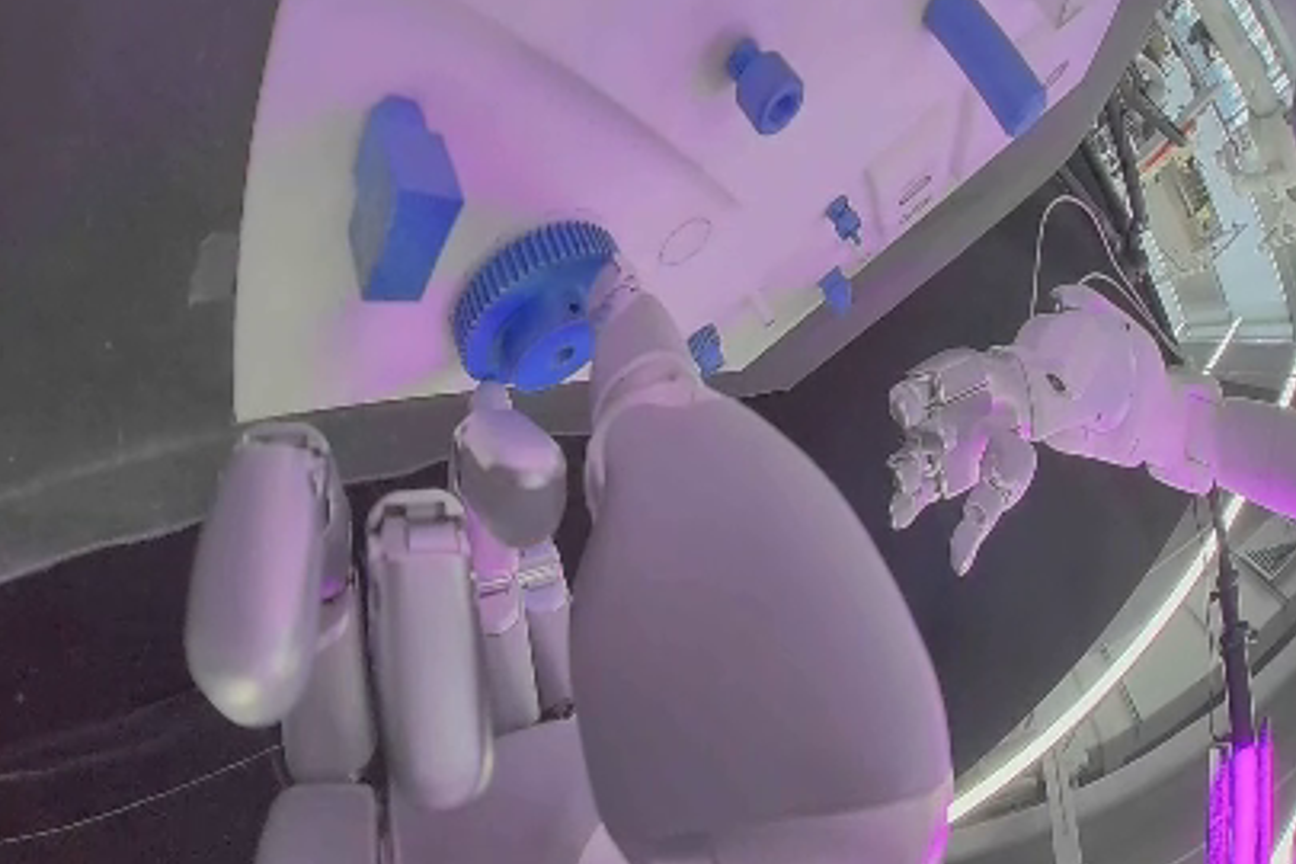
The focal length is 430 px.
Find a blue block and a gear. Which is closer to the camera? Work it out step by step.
Blue block: at (404, 196), depth ≈ 5.7 cm
Gear: at (532, 299), depth ≈ 12.3 cm
Comparison: 5.7 < 12.3
Closer: blue block
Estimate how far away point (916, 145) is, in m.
0.166
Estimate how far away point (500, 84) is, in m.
0.074
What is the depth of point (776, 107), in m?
0.079
